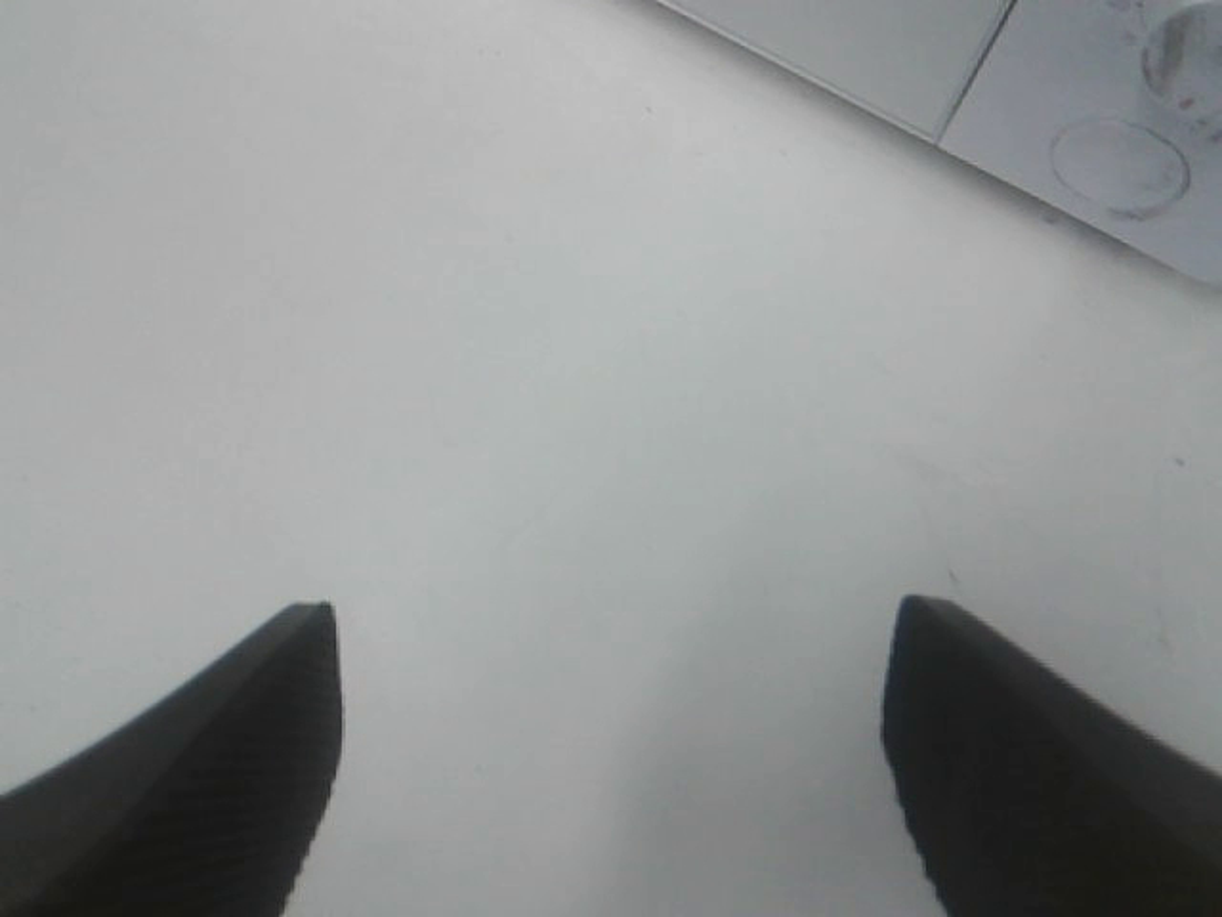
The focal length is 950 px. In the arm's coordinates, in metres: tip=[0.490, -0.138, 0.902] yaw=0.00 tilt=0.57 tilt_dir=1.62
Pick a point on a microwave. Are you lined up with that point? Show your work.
Microwave: pixel (1083, 104)
Spot straight below the gripper: (614, 640)
Gap right in the image ≈ 0.122 m
Gap up in the image ≈ 0.138 m
Image right, in the arm's axes = (cos(yaw), sin(yaw)) = (cos(0.00), sin(0.00)) = (1.000, 0.000)
Image up, in the arm's axes = (-sin(yaw), cos(yaw)) = (0.000, 1.000)
Move = gap right × image right + gap up × image up = 0.122 × (1.000, 0.000) + 0.138 × (0.000, 1.000) = (0.122, 0.138) m
Goal = tip + move = (0.490, -0.138) + (0.122, 0.138) = (0.612, 0.000) m
Distance to move = √(0.122² + 0.138²) = 0.184 m
Lined up (within 0.02 m)? 0.184 ≥ 0.02, so no
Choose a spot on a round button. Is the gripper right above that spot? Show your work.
Round button: pixel (1117, 163)
Spot straight below the gripper: (614, 640)
Gap right in the image ≈ 0.136 m
Gap up in the image ≈ 0.128 m
Image right, in the arm's axes = (cos(yaw), sin(yaw)) = (cos(0.00), sin(0.00)) = (1.000, 0.000)
Image up, in the arm's axes = (-sin(yaw), cos(yaw)) = (0.000, 1.000)
Move = gap right × image right + gap up × image up = 0.136 × (1.000, 0.000) + 0.128 × (0.000, 1.000) = (0.136, 0.128) m
Goal = tip + move = (0.490, -0.138) + (0.136, 0.128) = (0.626, -0.010) m
Distance to move = √(0.136² + 0.128²) = 0.187 m
Lined up (within 0.02 m)? 0.187 ≥ 0.02, so no
